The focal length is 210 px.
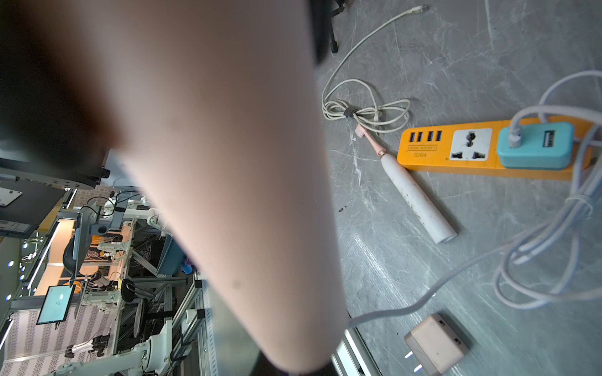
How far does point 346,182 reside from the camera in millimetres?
392

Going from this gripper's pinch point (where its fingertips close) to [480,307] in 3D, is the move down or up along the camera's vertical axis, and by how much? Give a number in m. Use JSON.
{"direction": "down", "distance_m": 0.073}

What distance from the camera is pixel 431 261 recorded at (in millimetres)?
268

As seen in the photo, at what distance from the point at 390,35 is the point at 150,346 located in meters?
1.102

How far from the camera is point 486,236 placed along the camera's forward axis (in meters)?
0.233

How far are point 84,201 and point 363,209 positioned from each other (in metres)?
0.857

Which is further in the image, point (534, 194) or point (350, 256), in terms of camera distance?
point (350, 256)

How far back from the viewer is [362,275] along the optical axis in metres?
0.332

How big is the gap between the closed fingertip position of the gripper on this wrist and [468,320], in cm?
25.0

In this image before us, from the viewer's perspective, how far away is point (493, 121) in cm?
22.8

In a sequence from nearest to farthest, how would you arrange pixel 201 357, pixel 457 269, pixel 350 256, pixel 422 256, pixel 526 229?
1. pixel 526 229
2. pixel 457 269
3. pixel 422 256
4. pixel 350 256
5. pixel 201 357

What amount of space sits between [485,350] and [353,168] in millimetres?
268

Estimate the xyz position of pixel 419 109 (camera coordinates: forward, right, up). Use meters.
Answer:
(0.319, 0.190, 0.105)

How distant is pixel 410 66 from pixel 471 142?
168mm

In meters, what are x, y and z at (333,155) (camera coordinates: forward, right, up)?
(0.431, 0.080, 0.053)

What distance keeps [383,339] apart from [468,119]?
0.970ft

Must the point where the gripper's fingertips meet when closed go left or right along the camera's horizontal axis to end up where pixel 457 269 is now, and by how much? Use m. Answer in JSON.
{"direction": "right", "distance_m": 0.190}

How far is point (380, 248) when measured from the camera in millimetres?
320

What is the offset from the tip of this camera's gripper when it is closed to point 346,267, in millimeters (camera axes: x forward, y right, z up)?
(261, 87, -81)

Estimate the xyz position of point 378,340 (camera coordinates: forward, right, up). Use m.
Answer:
(0.296, 0.118, -0.205)

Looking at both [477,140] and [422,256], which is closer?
[477,140]

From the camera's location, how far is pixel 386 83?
37.1 centimetres

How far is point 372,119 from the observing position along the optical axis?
37.3 cm

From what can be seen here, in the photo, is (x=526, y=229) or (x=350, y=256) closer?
(x=526, y=229)

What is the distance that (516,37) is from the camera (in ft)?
0.816

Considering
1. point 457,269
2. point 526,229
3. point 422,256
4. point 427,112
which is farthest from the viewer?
point 427,112

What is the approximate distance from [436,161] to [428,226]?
7.6 cm
